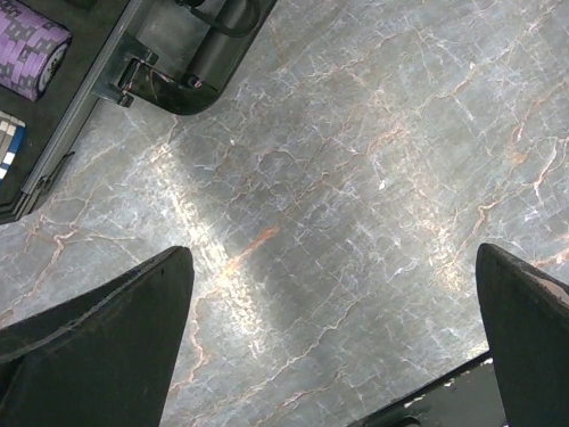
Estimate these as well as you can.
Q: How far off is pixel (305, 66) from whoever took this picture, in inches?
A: Depth: 12.6 in.
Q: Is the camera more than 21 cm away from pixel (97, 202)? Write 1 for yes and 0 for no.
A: 1
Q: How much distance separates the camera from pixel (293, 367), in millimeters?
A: About 363 mm.
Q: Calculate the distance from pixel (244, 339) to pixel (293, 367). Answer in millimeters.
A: Approximately 42 mm.
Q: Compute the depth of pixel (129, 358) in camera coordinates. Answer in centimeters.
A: The camera is 10.8 cm from pixel (129, 358).
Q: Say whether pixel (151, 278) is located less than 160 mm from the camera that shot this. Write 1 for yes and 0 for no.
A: 1
